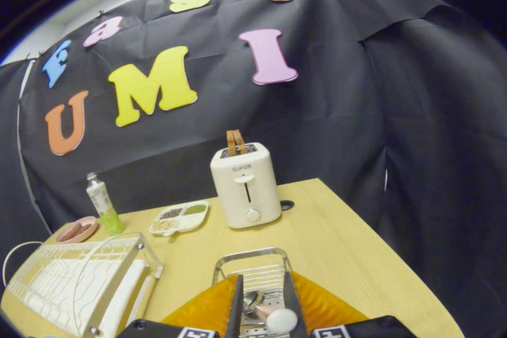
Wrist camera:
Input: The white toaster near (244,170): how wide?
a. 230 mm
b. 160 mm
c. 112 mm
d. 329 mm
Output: c.
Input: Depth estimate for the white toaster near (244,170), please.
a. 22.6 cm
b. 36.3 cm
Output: b.
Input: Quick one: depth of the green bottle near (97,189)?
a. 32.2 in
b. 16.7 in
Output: b.
